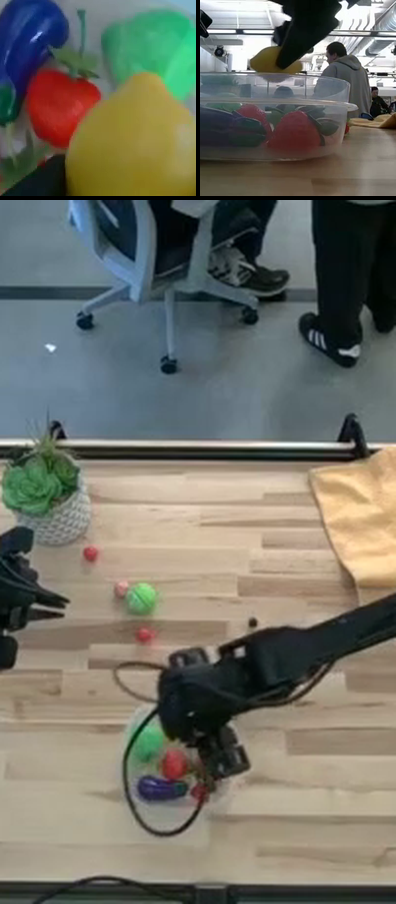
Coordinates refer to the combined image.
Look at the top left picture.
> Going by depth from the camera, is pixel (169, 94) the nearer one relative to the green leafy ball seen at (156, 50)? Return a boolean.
True
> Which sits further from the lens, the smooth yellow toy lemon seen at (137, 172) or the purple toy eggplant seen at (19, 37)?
The purple toy eggplant
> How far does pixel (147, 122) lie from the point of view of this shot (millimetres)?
~86 millimetres
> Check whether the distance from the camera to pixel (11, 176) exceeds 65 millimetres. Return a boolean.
True
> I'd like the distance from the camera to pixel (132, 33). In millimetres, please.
~160 millimetres
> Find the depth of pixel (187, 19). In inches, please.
~6 inches
